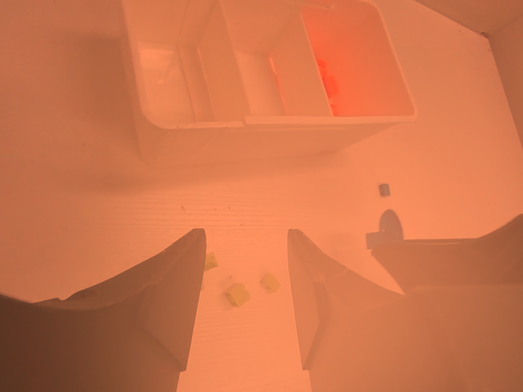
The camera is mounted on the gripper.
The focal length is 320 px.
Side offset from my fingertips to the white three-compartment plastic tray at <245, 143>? Left 0.8 centimeters.
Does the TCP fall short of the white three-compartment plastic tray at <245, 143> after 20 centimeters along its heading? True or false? False.
